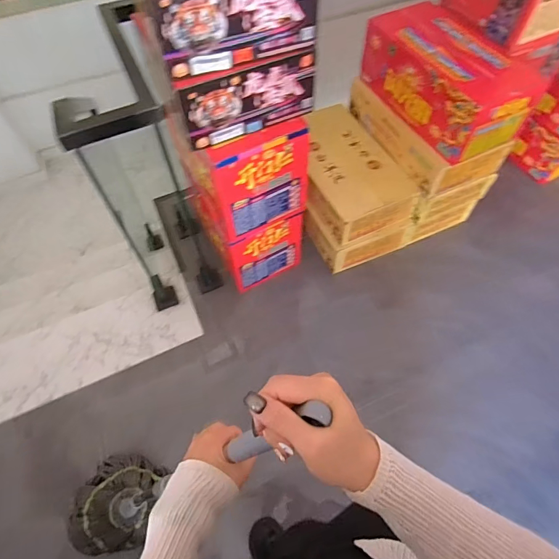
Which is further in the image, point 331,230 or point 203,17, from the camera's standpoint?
point 331,230

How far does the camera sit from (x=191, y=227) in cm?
166.4

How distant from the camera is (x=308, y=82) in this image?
1.012 meters

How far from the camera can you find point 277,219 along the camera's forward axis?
137.4 cm

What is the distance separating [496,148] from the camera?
135.7 centimetres

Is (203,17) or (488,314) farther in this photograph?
(488,314)

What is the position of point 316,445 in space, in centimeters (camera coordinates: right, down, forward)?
(2.7, 11.6, 28.9)

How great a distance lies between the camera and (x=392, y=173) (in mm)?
1536

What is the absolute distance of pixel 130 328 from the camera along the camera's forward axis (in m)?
1.580

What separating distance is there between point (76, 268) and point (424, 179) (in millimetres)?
1819

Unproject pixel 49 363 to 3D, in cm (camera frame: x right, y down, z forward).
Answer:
(-88.3, 31.2, 154.9)

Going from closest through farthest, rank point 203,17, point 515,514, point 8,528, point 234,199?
point 203,17, point 234,199, point 515,514, point 8,528

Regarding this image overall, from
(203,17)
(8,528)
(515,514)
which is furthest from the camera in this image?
(8,528)

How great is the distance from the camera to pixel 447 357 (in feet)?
5.174

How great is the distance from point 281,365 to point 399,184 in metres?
0.915

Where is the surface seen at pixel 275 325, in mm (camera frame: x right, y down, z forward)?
(-17, 217, 1964)

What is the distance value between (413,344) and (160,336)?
1040mm

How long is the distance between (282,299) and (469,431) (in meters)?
0.944

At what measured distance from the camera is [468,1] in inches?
50.94

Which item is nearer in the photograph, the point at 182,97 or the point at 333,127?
the point at 182,97

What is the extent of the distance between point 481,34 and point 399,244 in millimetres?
823

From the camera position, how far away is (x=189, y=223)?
1.659 metres

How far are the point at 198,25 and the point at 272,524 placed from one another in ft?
4.403
